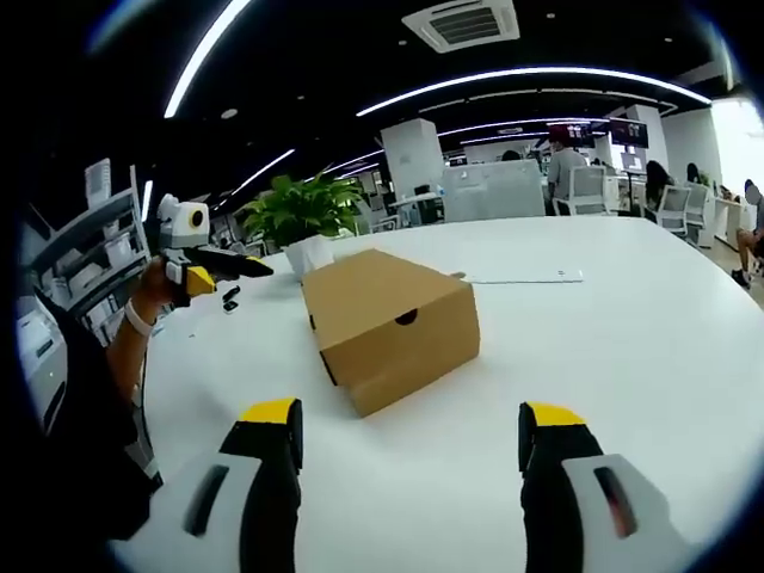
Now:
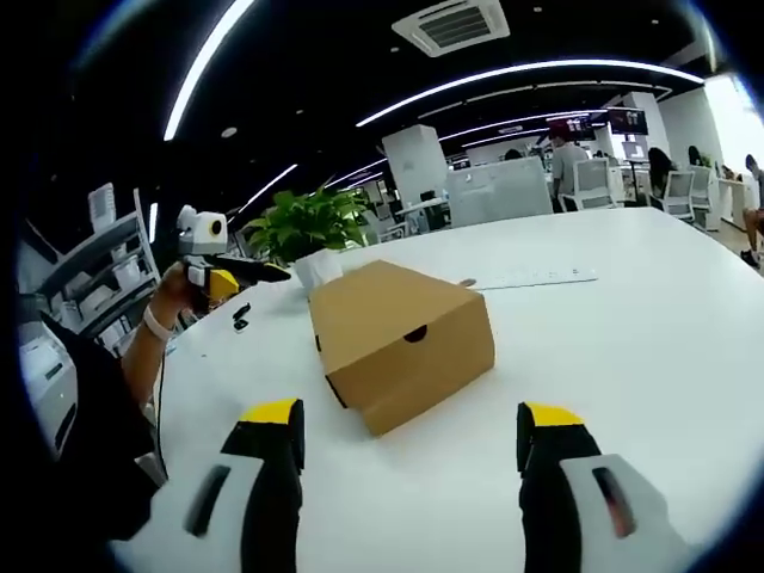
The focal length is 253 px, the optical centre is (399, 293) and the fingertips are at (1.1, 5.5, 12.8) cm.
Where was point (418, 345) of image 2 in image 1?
[408, 328]
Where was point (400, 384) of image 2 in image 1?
[390, 365]
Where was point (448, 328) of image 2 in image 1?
[437, 314]
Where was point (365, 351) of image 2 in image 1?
[358, 330]
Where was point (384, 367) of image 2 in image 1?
[375, 347]
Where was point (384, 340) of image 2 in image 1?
[376, 321]
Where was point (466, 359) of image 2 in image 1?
[453, 345]
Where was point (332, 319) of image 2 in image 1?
[324, 301]
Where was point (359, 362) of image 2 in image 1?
[352, 340]
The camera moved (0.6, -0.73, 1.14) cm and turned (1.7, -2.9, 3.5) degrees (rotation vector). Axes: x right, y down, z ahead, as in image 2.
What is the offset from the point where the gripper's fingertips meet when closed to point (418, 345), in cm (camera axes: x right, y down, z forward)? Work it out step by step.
Same point in image 1: (408, 328)
Lens distortion: too large to triangulate
Estimated depth: about 21.1 cm
Right of the camera = (x - centre x) * depth / focal length = (418 - 399) * 21.1 / 253 = 1.6 cm
Down from the camera = (y - centre y) * depth / focal length = (345 - 293) * 21.1 / 253 = 4.3 cm
From the fingertips = (right, down, depth) - fingertips = (1.6, 4.3, 21.1) - (1.1, 5.5, 12.8) = (0.5, -1.2, 8.3) cm
Would closing now pinch that exact spot? no
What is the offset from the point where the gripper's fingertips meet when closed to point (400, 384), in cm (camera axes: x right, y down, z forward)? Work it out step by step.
Same point in image 1: (390, 365)
Lens distortion: too large to triangulate
Estimated depth: about 21.3 cm
Right of the camera: about 0.1 cm
Down from the camera: about 8.1 cm
From the fingertips = (right, down, depth) - fingertips = (0.1, 8.1, 21.3) - (1.1, 5.5, 12.8) = (-1.0, 2.6, 8.5) cm
Would closing now pinch that exact spot? no
